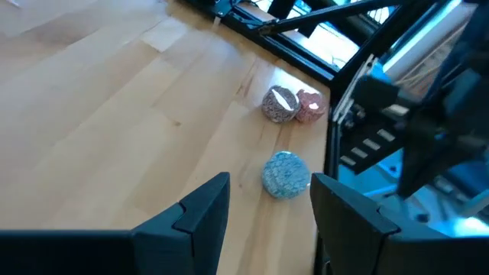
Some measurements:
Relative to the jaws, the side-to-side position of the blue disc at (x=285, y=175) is 39 millimetres right.
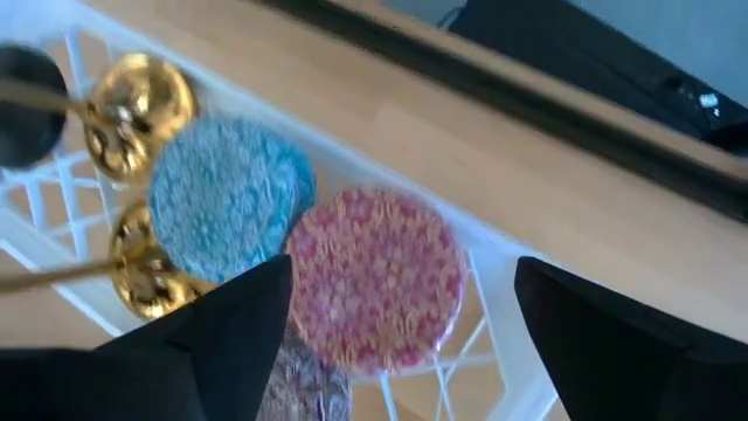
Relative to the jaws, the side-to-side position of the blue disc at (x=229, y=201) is 61 millimetres left.
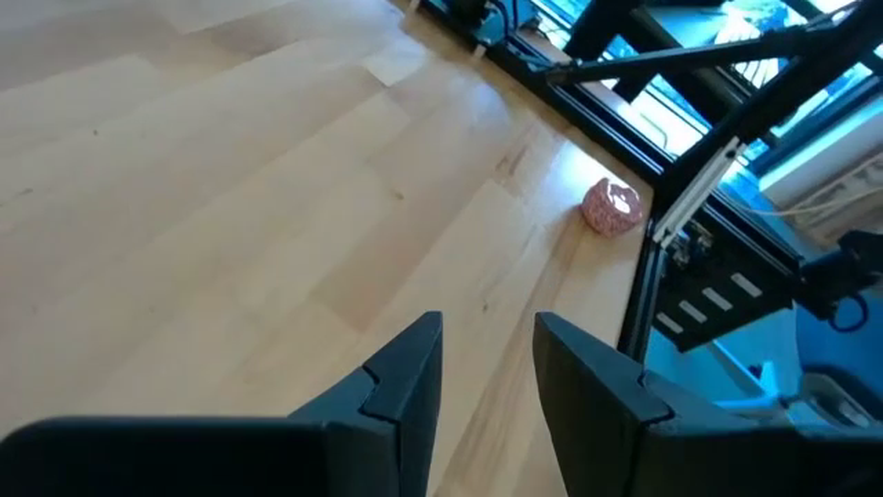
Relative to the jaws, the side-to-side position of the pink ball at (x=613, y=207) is 166 millimetres right.
